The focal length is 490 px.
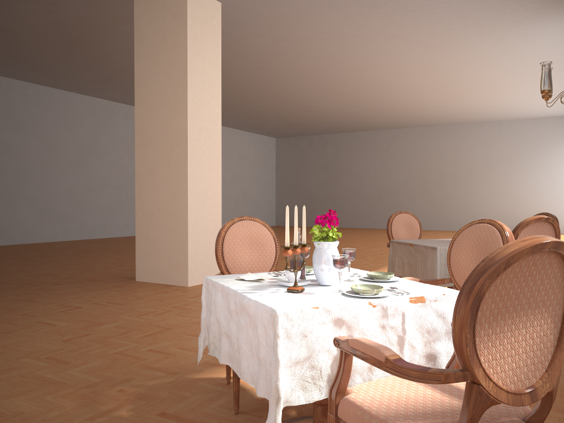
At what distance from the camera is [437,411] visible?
135 cm

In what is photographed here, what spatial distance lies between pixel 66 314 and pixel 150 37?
11.7 ft

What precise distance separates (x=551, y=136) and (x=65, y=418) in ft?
59.3

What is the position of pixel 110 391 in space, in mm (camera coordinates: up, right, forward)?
(-929, -914, 2611)

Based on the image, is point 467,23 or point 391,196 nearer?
point 467,23

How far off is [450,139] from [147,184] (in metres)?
14.8

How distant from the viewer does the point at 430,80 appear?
11852 mm

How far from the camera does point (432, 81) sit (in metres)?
11.9

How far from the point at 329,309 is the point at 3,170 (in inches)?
480

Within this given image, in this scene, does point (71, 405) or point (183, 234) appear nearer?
point (71, 405)

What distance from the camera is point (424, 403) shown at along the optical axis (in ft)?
4.60

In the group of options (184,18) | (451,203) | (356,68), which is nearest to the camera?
(184,18)

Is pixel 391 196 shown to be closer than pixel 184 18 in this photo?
No

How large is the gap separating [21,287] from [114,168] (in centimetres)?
911

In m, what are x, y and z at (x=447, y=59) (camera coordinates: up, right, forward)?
(3.27, 3.43, 10.13)

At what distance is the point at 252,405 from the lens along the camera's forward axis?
244 cm

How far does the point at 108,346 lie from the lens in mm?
3437

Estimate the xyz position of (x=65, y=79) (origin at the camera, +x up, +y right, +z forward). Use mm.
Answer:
(3334, -5207, 11763)

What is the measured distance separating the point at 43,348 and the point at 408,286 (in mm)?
2660

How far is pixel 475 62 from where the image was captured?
1033 cm

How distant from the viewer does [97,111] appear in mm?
13897

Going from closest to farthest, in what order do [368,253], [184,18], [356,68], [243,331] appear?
[243,331], [184,18], [368,253], [356,68]

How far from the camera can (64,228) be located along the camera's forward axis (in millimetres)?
13032
